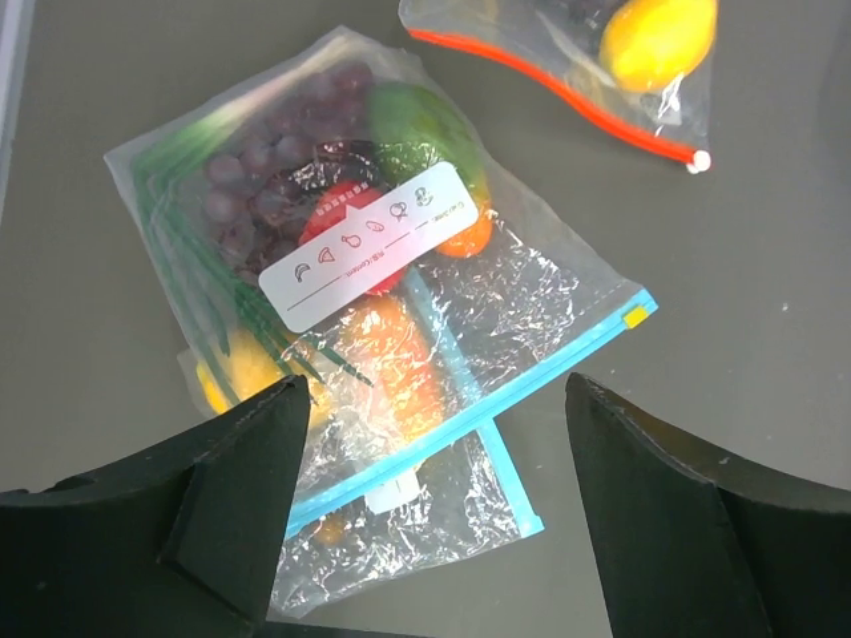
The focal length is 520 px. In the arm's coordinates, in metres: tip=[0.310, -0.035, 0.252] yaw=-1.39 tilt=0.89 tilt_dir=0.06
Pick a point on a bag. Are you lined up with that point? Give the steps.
Bag: pixel (338, 238)
Spot straight below the gripper: (397, 353)
Gap right in the picture ~ -0.034 m
Gap up in the picture ~ 0.064 m
Picture right, in the arm's axes = (cos(yaw), sin(yaw)) = (cos(-1.39), sin(-1.39)) = (0.180, -0.984)
Picture up, in the arm's axes = (-sin(yaw), cos(yaw)) = (0.984, 0.180)
Move = gap right * picture right + gap up * picture up = -0.034 * (0.180, -0.984) + 0.064 * (0.984, 0.180) = (0.057, 0.045) m
Goal = tip + move = (0.310, -0.035) + (0.057, 0.045) = (0.367, 0.010) m
Distance to move = sqrt(0.057**2 + 0.045**2) = 0.073 m
Lined up (within 0.02 m)? 0.073 >= 0.02, so no
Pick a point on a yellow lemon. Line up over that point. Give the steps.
Yellow lemon: pixel (657, 40)
Spot straight below the gripper: (397, 353)
Gap right in the picture ~ 0.169 m
Gap up in the picture ~ 0.201 m
Picture right, in the arm's axes = (cos(yaw), sin(yaw)) = (cos(-1.39), sin(-1.39)) = (0.180, -0.984)
Picture up, in the arm's axes = (-sin(yaw), cos(yaw)) = (0.984, 0.180)
Move = gap right * picture right + gap up * picture up = 0.169 * (0.180, -0.984) + 0.201 * (0.984, 0.180) = (0.228, -0.130) m
Goal = tip + move = (0.310, -0.035) + (0.228, -0.130) = (0.538, -0.165) m
Distance to move = sqrt(0.228**2 + (-0.130)**2) = 0.262 m
Already lined up (within 0.02 m)? 0.262 >= 0.02, so no
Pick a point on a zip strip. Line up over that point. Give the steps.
Zip strip: pixel (696, 158)
Spot straight below the gripper: (397, 353)
Gap right in the picture ~ 0.228 m
Gap up in the picture ~ 0.142 m
Picture right, in the arm's axes = (cos(yaw), sin(yaw)) = (cos(-1.39), sin(-1.39)) = (0.180, -0.984)
Picture up, in the arm's axes = (-sin(yaw), cos(yaw)) = (0.984, 0.180)
Move = gap right * picture right + gap up * picture up = 0.228 * (0.180, -0.984) + 0.142 * (0.984, 0.180) = (0.181, -0.199) m
Goal = tip + move = (0.310, -0.035) + (0.181, -0.199) = (0.491, -0.234) m
Distance to move = sqrt(0.181**2 + (-0.199)**2) = 0.269 m
Already lined up (within 0.02 m)? 0.269 >= 0.02, so no
